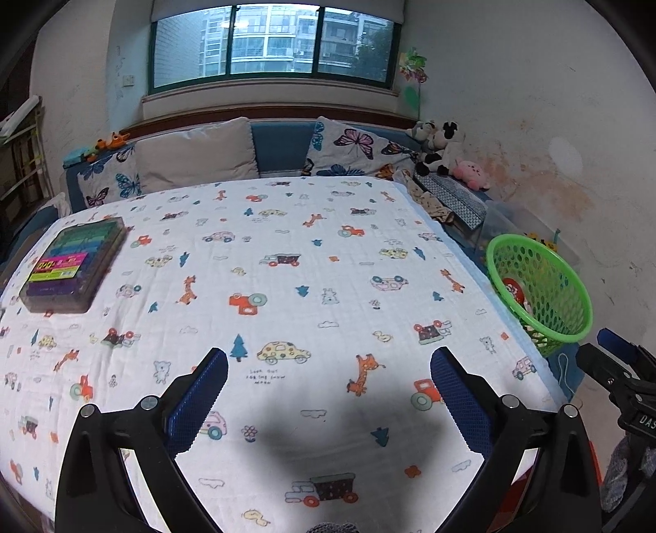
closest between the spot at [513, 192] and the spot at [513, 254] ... the spot at [513, 254]
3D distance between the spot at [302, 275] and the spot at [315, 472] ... 9.2 in
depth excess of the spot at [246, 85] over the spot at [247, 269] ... 41.1 in
